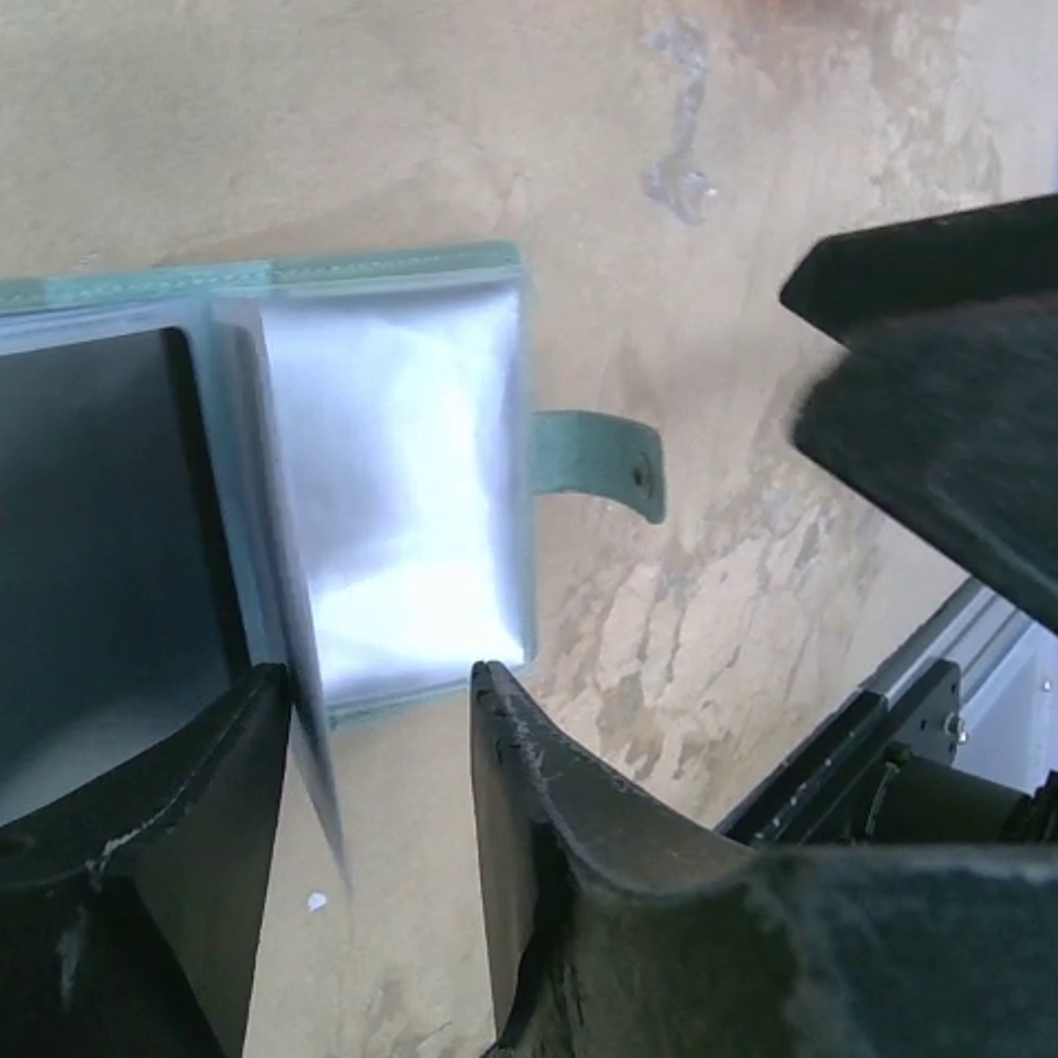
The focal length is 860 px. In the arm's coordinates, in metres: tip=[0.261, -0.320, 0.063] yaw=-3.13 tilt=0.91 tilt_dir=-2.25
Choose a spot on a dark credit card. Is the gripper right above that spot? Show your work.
Dark credit card: at (42, 554)
Where the gripper would land: (296, 644)
Gap right in the picture ≈ -0.044 m
Gap up in the picture ≈ 0.022 m
Picture right, in the arm's axes = (cos(yaw), sin(yaw)) = (cos(-3.13), sin(-3.13)) = (-1.000, -0.012)
Picture up, in the arm's axes = (-sin(yaw), cos(yaw)) = (0.012, -1.000)
Move = gap right × picture right + gap up × picture up = -0.044 × (-1.000, -0.012) + 0.022 × (0.012, -1.000) = (0.044, -0.021) m
Goal = tip + move = (0.261, -0.320) + (0.044, -0.021) = (0.305, -0.341) m
Length of the move = √(0.044² + (-0.021)²) = 0.049 m
Lined up (within 0.02 m)? 0.049 ≥ 0.02, so no
